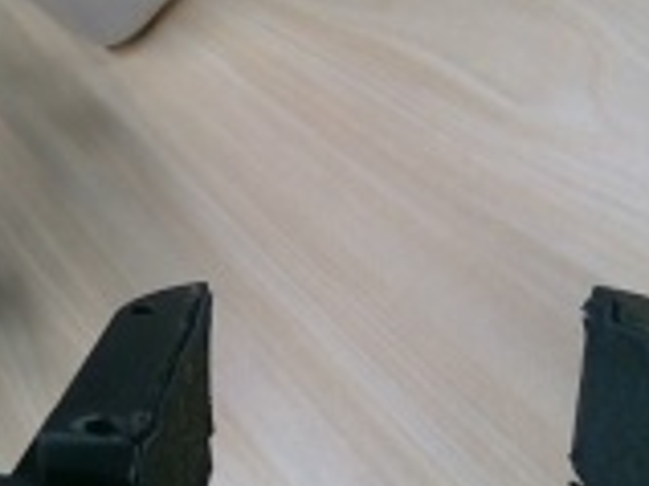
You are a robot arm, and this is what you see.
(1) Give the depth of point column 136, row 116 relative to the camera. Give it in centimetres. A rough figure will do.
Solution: 35 cm
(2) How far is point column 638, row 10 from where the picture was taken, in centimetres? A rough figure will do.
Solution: 25 cm
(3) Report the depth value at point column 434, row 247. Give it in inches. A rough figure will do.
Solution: 10 in
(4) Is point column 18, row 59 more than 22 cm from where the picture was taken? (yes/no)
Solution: Yes
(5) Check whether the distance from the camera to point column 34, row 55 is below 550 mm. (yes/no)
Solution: Yes
